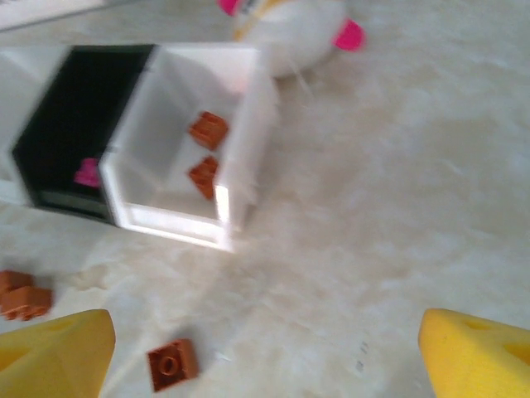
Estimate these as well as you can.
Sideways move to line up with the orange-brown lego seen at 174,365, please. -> left: 7.3 centimetres
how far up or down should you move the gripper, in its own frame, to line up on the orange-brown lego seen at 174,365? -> down: 15.6 centimetres
